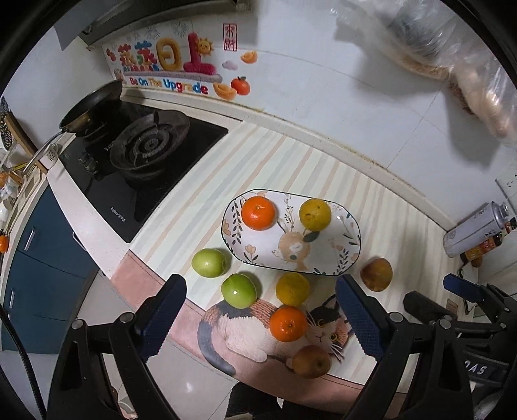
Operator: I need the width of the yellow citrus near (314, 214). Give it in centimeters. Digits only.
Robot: 6.0
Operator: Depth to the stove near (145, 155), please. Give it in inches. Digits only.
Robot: 17.6
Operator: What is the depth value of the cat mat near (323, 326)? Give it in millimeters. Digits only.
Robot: 321
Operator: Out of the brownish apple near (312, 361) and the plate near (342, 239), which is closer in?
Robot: brownish apple
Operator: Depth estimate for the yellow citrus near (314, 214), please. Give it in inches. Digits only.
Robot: 13.7
